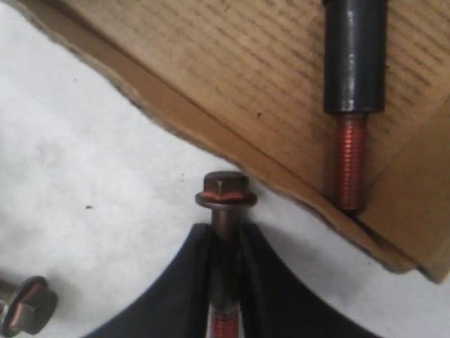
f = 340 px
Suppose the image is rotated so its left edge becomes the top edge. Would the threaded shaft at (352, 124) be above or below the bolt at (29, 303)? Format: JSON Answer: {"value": "below"}
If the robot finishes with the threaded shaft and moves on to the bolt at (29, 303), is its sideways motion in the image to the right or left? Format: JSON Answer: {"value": "left"}
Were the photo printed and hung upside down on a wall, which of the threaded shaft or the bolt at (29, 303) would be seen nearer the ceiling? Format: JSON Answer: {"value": "the bolt"}
